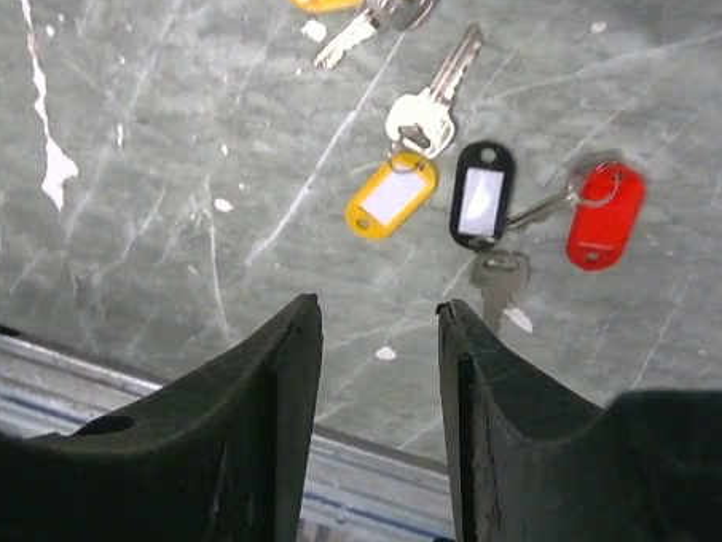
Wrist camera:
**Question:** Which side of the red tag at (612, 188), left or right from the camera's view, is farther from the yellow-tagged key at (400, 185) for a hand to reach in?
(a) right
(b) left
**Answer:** a

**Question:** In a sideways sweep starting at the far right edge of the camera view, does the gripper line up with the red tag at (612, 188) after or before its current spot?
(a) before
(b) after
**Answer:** a

